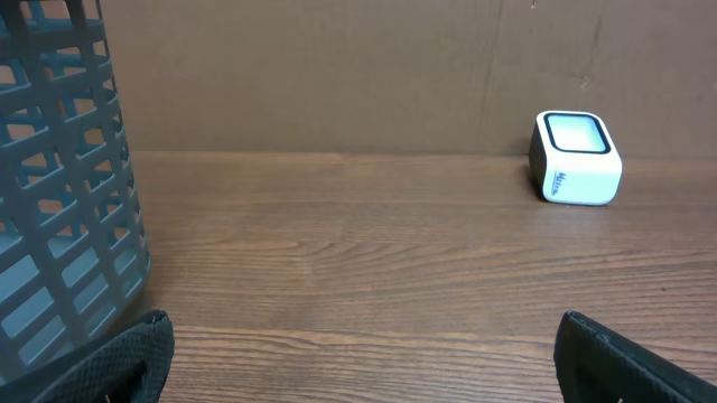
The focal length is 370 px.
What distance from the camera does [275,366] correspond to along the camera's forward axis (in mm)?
272

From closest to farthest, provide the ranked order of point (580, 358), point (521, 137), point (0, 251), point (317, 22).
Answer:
point (580, 358) < point (0, 251) < point (317, 22) < point (521, 137)

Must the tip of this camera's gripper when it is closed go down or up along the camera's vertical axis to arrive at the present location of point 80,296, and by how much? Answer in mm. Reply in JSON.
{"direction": "down", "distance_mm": 25}

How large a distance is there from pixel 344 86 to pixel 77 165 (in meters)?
0.434

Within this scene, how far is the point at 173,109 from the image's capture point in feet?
2.057

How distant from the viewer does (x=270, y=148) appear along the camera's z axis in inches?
25.48

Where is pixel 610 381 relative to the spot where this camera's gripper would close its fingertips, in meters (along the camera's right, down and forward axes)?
(0.049, 0.001, -0.026)

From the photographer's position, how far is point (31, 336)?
0.195 metres

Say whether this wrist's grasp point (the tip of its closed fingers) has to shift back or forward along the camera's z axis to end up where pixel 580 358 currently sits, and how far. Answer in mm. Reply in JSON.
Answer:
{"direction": "back", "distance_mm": 17}

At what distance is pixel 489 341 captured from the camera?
292 mm

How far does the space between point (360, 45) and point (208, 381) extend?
485 mm

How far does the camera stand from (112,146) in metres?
0.243

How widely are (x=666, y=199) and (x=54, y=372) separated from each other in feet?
2.088

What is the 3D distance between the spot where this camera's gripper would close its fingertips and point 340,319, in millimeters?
228

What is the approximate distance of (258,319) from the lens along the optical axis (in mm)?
311

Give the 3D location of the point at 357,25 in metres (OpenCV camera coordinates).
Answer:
(-0.004, -0.266, 0.541)

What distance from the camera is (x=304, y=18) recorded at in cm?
54.1

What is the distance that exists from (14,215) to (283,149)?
481 millimetres

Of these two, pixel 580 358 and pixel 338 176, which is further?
pixel 338 176

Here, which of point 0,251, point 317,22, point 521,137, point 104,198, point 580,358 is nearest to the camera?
point 580,358

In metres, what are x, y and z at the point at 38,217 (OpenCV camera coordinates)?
(-0.173, 0.008, 0.193)

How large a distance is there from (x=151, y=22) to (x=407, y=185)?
0.468 meters

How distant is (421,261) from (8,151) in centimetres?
32.3

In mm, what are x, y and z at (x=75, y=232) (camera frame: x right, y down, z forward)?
(-174, 18, 220)

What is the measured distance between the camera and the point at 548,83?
0.562 metres

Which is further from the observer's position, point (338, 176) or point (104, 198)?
point (338, 176)

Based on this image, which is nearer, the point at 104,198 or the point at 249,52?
the point at 104,198
